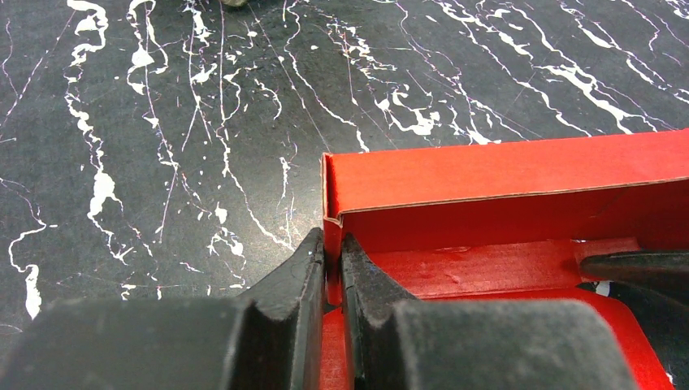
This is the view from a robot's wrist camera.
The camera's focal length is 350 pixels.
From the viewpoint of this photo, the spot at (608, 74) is 25.8 centimetres away.
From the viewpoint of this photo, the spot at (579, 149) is 10.8 centimetres away.
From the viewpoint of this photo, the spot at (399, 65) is 25.3 centimetres away.
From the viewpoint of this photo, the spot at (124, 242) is 17.6 centimetres away.
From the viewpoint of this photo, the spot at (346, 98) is 23.3 centimetres away.
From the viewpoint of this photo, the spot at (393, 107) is 23.1 centimetres away.
